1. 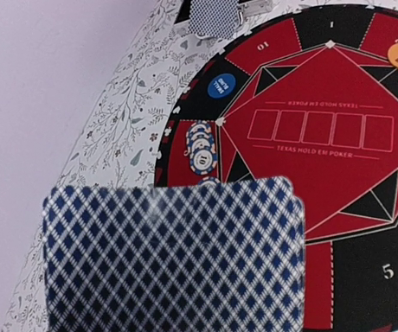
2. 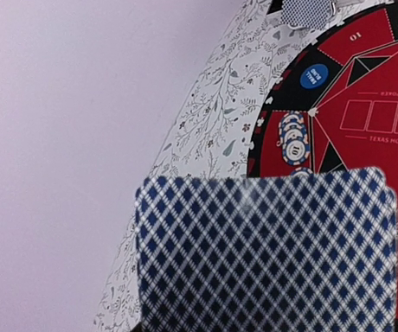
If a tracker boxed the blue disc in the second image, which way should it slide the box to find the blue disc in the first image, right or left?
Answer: left
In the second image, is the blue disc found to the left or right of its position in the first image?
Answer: right
